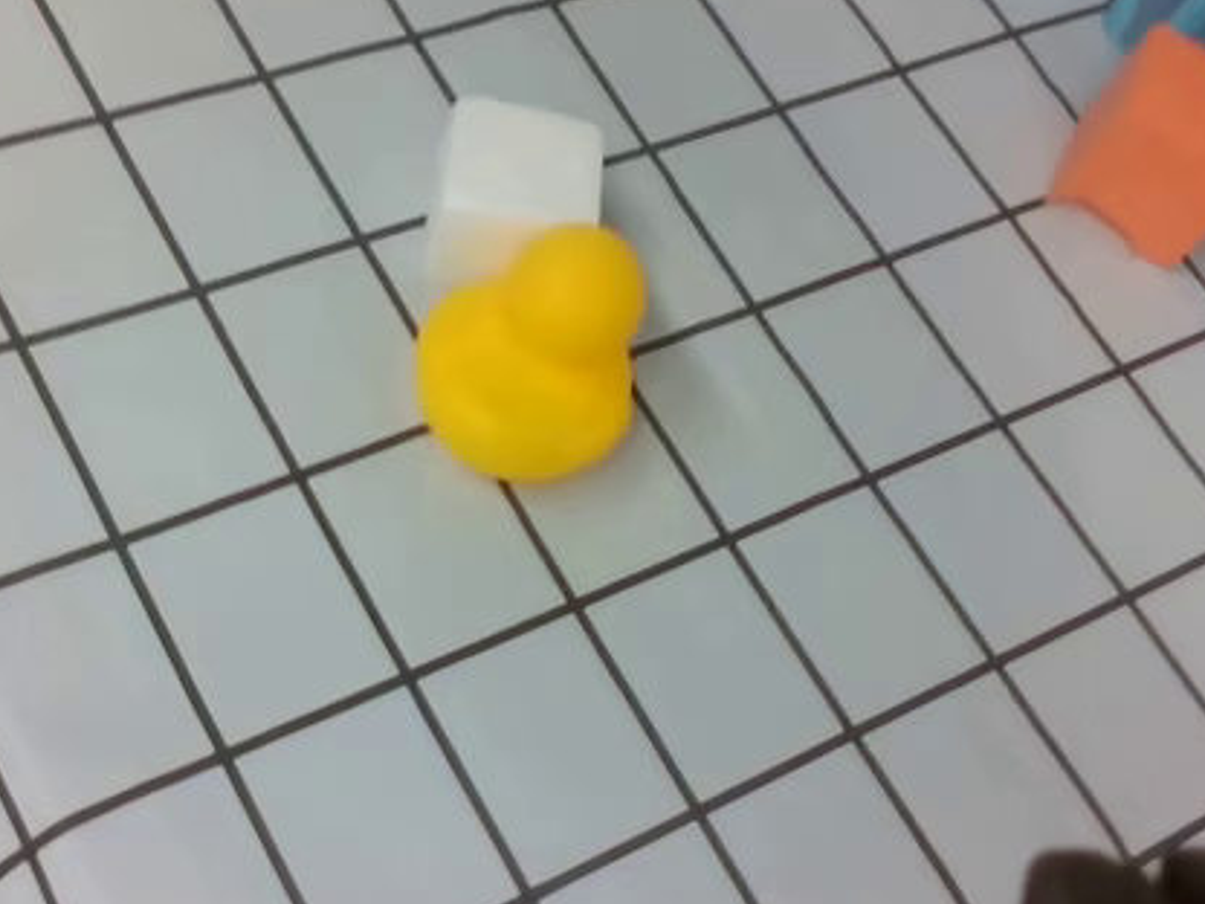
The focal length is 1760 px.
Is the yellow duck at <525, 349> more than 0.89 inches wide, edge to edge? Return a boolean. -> True
